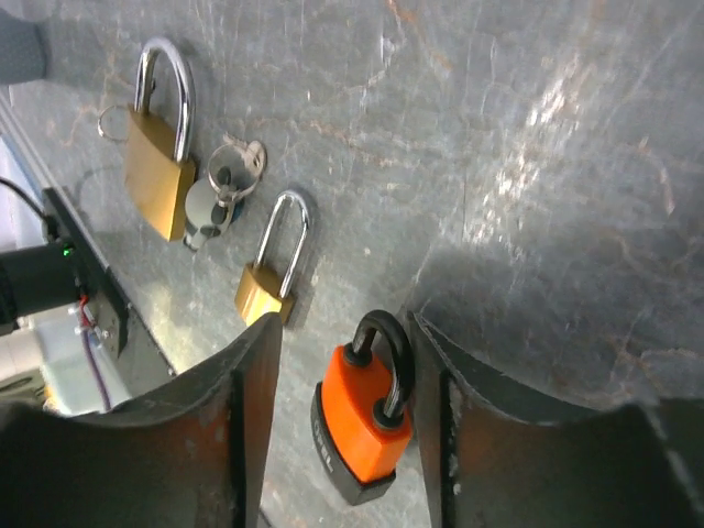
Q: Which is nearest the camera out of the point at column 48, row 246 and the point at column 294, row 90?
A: point at column 294, row 90
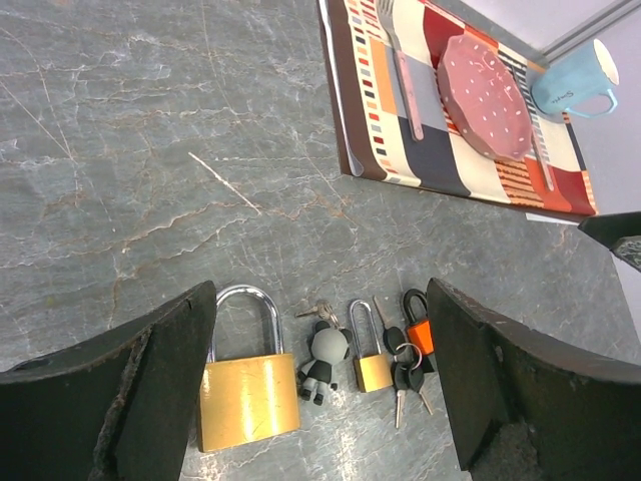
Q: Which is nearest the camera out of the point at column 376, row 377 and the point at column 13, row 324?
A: point at column 13, row 324
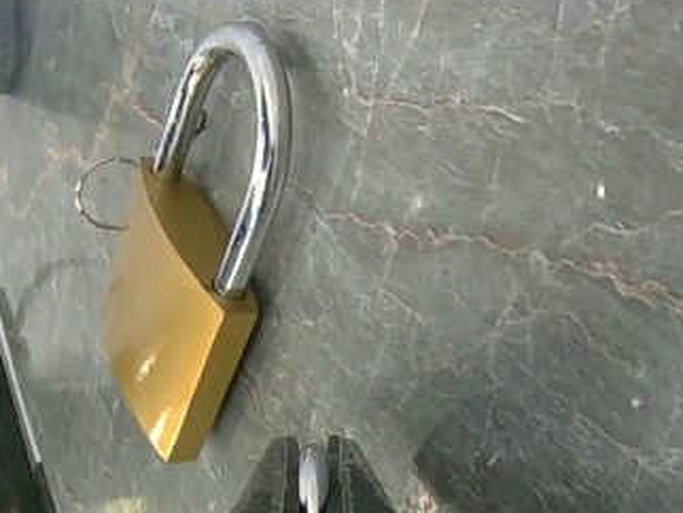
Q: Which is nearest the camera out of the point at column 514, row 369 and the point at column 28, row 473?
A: point at column 514, row 369
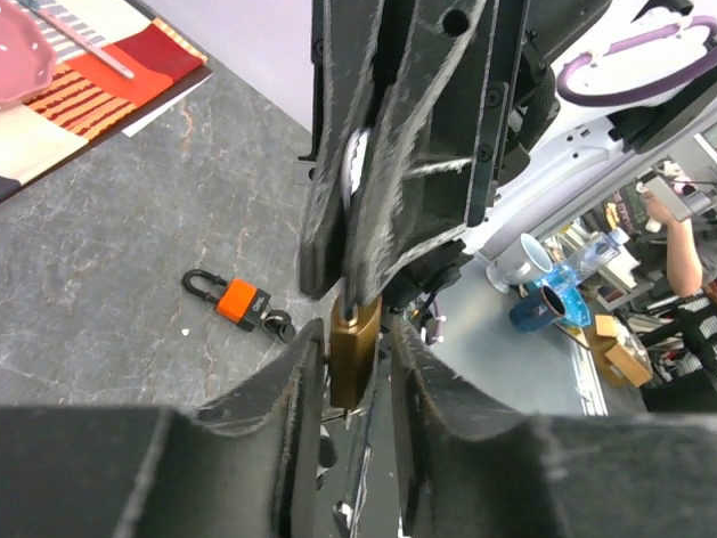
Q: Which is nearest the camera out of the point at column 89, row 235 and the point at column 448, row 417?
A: point at column 448, row 417
